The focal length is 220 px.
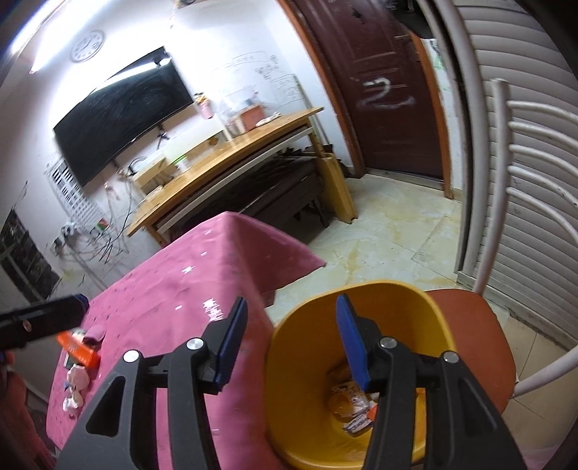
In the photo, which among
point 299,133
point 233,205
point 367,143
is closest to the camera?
point 299,133

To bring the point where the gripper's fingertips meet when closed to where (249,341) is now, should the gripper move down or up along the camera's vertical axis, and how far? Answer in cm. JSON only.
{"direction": "down", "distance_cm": 4.9}

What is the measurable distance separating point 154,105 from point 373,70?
1476 millimetres

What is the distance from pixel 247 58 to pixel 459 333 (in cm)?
200.9

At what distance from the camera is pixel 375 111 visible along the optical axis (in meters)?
1.31

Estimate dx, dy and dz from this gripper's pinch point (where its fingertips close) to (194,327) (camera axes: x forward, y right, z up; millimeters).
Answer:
(47, -87, -36)

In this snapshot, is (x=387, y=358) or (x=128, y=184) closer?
(x=387, y=358)

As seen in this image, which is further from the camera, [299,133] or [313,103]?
[313,103]

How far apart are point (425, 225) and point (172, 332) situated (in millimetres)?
1325

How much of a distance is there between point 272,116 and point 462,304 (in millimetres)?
1482

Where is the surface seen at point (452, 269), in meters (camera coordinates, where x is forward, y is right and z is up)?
(0.850, 0.773, -0.109)

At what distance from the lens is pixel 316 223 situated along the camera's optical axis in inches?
61.21

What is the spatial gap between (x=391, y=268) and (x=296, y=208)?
61.0 cm

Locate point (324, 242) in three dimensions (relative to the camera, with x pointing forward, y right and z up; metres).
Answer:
(1.381, 0.213, 0.029)

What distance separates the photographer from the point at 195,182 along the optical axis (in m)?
0.85

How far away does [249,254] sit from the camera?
1.154 feet

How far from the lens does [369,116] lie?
1382 millimetres

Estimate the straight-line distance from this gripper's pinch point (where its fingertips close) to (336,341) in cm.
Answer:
25.7

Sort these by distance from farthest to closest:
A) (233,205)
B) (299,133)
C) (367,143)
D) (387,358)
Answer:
(367,143) → (233,205) → (299,133) → (387,358)

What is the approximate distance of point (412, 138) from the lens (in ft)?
4.05

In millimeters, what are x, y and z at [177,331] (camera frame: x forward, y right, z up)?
(180, -107, -81)

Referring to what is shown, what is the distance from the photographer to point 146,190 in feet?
4.13

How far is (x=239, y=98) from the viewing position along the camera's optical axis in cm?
132.9

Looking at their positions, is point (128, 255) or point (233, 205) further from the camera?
point (128, 255)

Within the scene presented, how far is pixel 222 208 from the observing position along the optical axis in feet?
3.85

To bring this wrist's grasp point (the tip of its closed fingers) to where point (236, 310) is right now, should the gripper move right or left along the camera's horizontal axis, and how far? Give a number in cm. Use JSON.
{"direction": "left", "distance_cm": 2.8}

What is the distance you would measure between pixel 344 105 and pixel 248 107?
0.75m
